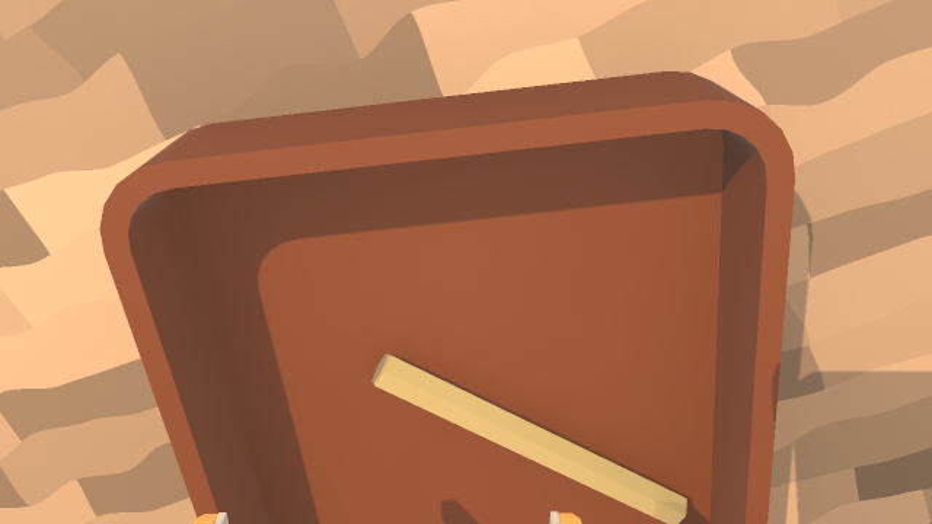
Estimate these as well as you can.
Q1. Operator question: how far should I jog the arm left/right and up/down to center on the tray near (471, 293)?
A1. Right: 1.1 centimeters, then up: 1.1 centimeters

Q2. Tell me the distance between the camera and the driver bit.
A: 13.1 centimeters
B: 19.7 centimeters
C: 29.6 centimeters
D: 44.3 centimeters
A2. A: 13.1 centimeters

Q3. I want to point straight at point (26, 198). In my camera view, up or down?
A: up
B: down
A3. A: up

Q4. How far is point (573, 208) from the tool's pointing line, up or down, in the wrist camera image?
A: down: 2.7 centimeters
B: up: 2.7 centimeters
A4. B: up: 2.7 centimeters

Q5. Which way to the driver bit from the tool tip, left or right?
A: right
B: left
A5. A: right

